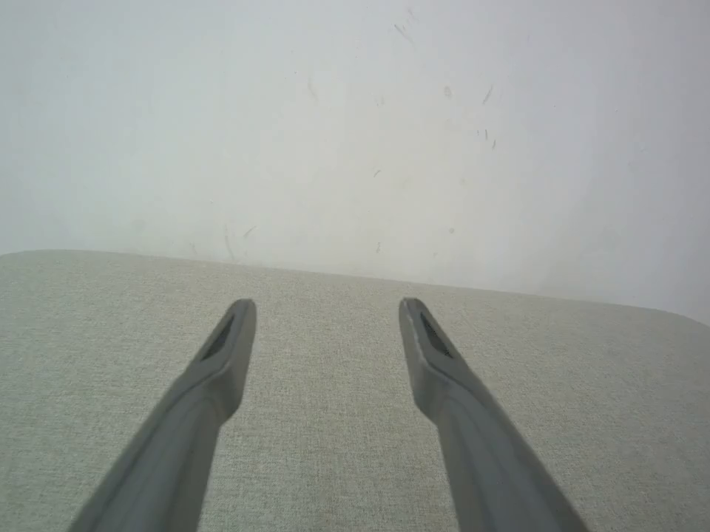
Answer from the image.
[INFO] direct distance point (609, 153)–point (330, 327) (centimeters): 57.9
[INFO] viewer distance to point (187, 181) (centimeters): 56.9
[INFO] point (149, 332) z distance from camera (centimeters): 31.4
[INFO] sensor-to-point (609, 153) distance (centimeters): 61.9
[INFO] depth at point (330, 327) (centimeters): 36.1
[INFO] additional distance point (459, 239) beyond point (188, 24) (centimeters): 19.6
[INFO] range to point (551, 58) (centimeters): 54.1
